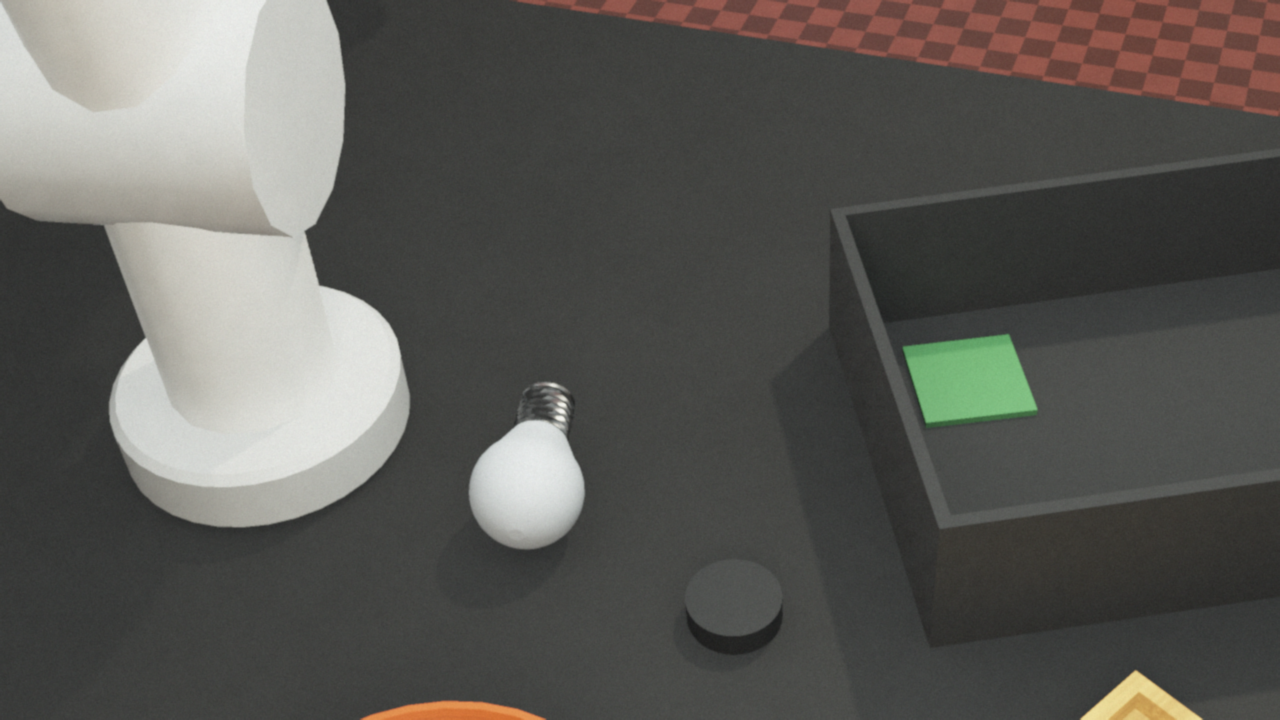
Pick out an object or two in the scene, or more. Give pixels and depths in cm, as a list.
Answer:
- bulb (530, 474): 70.8 cm

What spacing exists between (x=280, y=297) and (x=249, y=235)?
0.130ft

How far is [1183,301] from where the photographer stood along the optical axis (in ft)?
2.701

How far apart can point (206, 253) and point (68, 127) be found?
7.8 centimetres

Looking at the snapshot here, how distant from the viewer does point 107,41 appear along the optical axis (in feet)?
1.972

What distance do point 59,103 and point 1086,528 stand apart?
0.426m

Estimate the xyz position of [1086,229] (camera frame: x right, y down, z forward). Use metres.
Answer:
(0.215, -0.063, 0.802)

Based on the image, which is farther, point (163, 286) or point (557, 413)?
point (557, 413)

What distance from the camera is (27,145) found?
2.107ft

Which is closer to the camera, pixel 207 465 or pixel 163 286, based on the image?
pixel 163 286

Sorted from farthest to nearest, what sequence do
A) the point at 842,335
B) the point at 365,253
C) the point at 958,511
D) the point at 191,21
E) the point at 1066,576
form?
the point at 365,253
the point at 842,335
the point at 958,511
the point at 1066,576
the point at 191,21

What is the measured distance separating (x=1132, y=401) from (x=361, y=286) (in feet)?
1.296

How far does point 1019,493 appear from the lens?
2.429 ft

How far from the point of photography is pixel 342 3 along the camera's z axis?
1.090 meters

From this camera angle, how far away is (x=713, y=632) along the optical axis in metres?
0.684

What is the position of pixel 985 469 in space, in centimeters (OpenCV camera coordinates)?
(15.6, 4.9, 75.2)

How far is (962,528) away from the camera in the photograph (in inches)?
25.07

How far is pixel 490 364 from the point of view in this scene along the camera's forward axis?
83.0cm
